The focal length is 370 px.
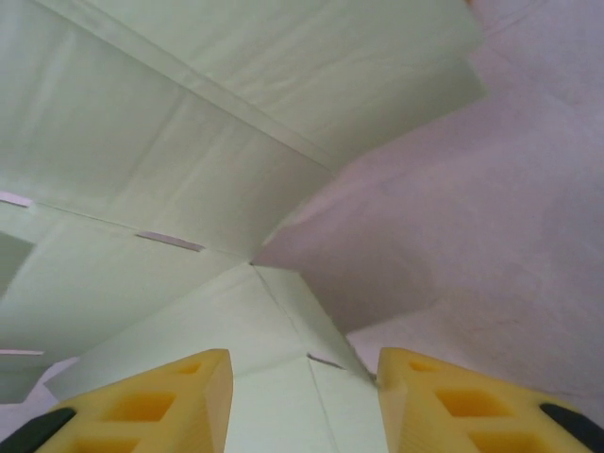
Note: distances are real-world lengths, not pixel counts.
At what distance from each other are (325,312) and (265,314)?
2.5 centimetres

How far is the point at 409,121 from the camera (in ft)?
0.35

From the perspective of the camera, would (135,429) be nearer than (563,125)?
Yes

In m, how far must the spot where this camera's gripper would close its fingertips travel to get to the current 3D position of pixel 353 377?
0.03

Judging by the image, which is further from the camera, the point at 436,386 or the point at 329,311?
the point at 329,311

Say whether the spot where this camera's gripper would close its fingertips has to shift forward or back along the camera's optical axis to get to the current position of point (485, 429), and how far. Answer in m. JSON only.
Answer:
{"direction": "back", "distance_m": 0.036}

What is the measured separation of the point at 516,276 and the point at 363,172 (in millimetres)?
52

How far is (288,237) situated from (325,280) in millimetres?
22

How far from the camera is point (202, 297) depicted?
6.08 inches

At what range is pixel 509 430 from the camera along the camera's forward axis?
0.185 feet

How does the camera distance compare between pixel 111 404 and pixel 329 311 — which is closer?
pixel 111 404

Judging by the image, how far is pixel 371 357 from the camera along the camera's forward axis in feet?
0.38

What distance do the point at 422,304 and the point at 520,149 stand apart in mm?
48

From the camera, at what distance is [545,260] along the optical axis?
3.47 inches

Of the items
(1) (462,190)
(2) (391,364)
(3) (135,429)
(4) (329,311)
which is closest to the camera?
(3) (135,429)

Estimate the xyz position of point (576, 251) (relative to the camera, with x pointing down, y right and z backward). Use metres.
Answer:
(0.005, 0.064, -0.084)

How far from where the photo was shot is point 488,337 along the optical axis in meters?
0.10

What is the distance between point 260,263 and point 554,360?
96 mm

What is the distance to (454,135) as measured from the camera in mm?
101

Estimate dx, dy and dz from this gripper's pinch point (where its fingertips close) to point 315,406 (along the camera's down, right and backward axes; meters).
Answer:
(0.026, 0.005, -0.034)

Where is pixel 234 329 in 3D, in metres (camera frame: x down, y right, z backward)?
(0.040, -0.025, -0.146)

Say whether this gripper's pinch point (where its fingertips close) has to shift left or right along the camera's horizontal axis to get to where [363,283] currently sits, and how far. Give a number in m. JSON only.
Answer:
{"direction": "right", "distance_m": 0.020}

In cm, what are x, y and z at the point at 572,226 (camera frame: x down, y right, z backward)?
(0.0, 6.4, -8.5)

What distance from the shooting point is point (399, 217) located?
111 millimetres

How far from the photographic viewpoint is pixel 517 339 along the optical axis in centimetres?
9.2

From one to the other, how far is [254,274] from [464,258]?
74 millimetres

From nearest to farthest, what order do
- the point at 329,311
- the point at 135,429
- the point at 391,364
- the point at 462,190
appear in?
the point at 135,429
the point at 391,364
the point at 462,190
the point at 329,311
